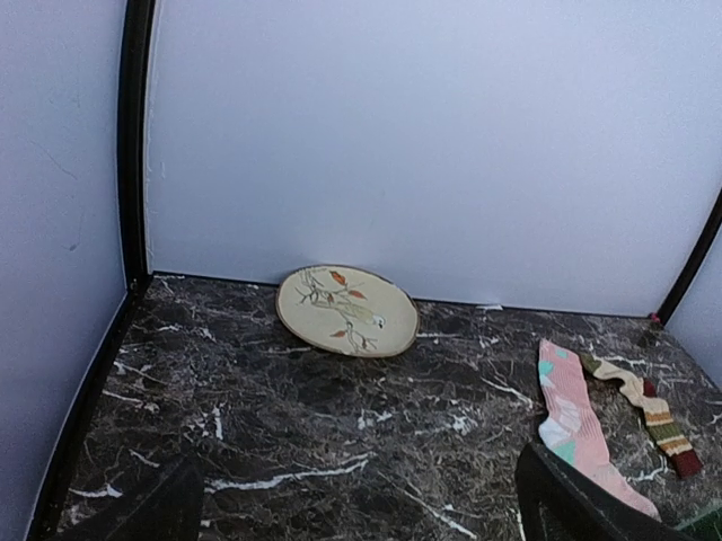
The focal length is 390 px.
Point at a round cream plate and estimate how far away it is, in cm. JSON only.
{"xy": [348, 310], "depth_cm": 53.7}
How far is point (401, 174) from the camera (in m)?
0.529
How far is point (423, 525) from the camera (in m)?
0.295
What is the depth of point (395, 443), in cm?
37.3
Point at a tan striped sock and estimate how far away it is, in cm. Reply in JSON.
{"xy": [649, 411], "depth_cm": 45.8}
